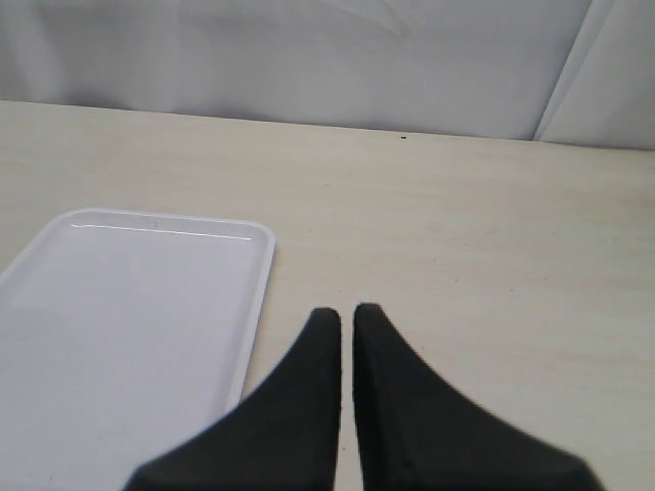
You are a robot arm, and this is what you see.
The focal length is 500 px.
**Quick one: depth of point x=186, y=153?**
59.1cm

**Determine the distance from point x=534, y=174 to point x=634, y=92.**
15.7cm

**please estimate depth for point x=495, y=264**
45.3cm

**Depth ordering question: point x=534, y=174 in front of point x=427, y=282 relative to the camera?**
no

**Point x=413, y=416 and point x=634, y=92: which is further from the camera?**
point x=634, y=92

**what is distance between point x=413, y=416 and point x=363, y=73**
60.4cm

